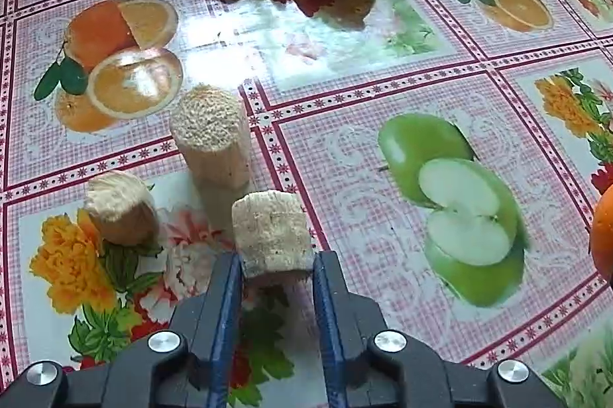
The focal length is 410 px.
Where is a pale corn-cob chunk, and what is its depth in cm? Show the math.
Position in the image: (209, 120)
Endpoints: (210, 86), (210, 182)
Size in pixels = 182 - 86 = 96 px
Actual size ~ 3.4 cm
Distance = focal length * actual size / size in pixels = 410 * 3.4 / 96 = 14.5 cm
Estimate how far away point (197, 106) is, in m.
0.137
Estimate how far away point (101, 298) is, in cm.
13.0
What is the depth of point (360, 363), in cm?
7.5
